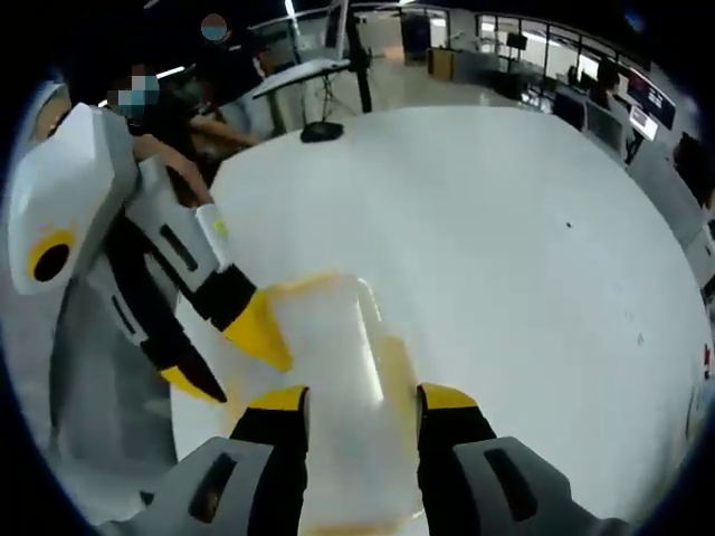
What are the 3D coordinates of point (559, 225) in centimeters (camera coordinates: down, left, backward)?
(-7.2, -28.6, -24.6)

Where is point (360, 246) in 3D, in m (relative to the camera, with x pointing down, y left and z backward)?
(-0.033, 0.001, -0.270)

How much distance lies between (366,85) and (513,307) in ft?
2.661

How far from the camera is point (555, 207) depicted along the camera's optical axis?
26.5 cm

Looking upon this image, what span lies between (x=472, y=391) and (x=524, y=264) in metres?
0.156

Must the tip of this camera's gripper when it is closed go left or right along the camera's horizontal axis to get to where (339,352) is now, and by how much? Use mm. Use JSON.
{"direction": "left", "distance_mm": 31}

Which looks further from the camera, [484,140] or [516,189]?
[484,140]

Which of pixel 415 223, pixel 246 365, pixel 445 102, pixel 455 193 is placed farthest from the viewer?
pixel 445 102

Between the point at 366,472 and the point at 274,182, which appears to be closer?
the point at 366,472

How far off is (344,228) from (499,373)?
9.29 inches

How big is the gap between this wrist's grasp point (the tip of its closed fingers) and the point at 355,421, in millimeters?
82

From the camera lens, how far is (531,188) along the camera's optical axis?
293 millimetres

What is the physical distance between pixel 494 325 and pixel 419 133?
0.406 metres

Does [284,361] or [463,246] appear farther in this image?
[463,246]

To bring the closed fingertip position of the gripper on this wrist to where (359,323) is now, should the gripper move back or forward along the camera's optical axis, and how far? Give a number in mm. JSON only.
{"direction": "forward", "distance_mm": 92}

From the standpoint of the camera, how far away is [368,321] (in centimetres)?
22.0

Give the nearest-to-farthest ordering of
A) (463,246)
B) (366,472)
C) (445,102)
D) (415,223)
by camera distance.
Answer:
(366,472) → (463,246) → (415,223) → (445,102)

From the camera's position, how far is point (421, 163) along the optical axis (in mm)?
348

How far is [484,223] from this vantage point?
263 mm

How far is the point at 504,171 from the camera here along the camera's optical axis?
0.320 m

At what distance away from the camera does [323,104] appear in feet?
2.566

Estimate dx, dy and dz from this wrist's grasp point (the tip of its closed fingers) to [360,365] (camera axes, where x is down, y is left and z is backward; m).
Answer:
(0.025, 0.012, -0.070)

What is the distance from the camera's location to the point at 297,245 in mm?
286

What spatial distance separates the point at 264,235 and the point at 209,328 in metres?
0.147

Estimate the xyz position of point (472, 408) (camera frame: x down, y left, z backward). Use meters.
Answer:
(0.050, -0.041, -0.070)

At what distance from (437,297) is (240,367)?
0.213m

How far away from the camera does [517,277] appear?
0.714 ft
